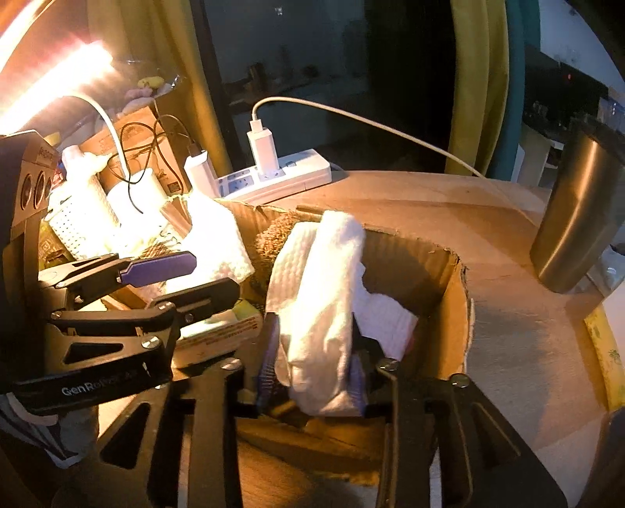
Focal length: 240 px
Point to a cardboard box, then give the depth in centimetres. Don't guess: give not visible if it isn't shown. (457, 313), 10.5 cm
